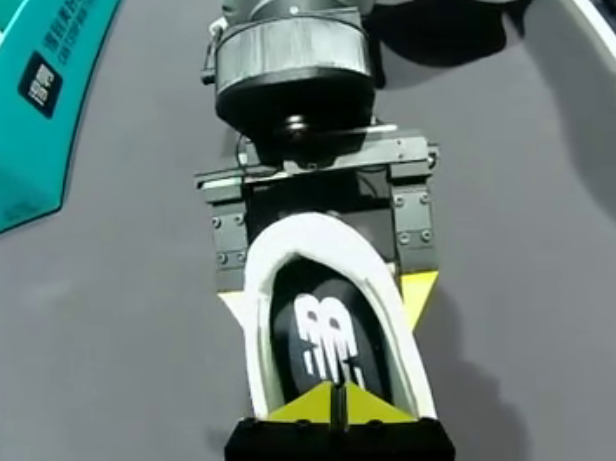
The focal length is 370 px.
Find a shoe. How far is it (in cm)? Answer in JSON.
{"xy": [324, 317], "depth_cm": 19.7}
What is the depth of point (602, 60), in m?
0.309
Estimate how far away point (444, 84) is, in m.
0.292
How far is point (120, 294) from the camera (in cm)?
24.7
